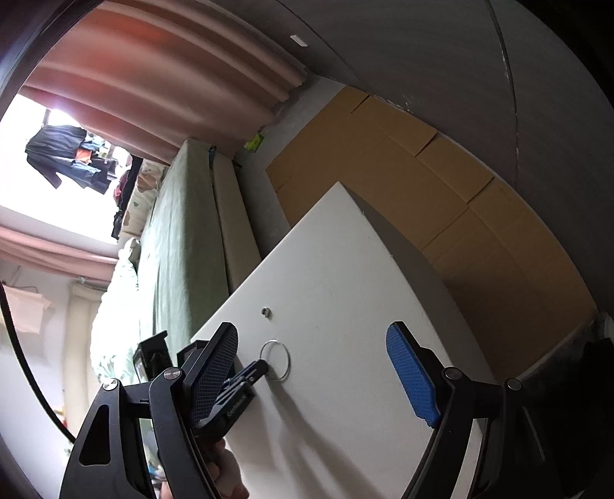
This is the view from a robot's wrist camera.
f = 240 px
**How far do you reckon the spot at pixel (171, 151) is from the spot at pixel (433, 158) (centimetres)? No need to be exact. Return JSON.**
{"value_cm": 149}

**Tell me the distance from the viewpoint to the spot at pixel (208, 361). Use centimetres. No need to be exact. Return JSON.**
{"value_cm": 8}

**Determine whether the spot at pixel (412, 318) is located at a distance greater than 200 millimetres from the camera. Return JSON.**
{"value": false}

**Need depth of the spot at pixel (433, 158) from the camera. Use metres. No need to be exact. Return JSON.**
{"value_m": 0.60}

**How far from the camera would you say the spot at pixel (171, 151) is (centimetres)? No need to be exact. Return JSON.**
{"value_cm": 124}

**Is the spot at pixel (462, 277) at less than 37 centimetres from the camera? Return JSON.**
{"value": false}

